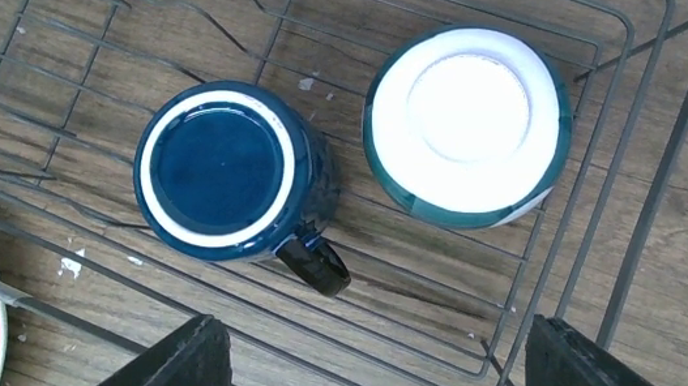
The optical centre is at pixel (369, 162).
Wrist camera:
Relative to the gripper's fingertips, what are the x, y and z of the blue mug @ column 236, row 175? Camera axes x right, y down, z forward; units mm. (-60, -29, 130)
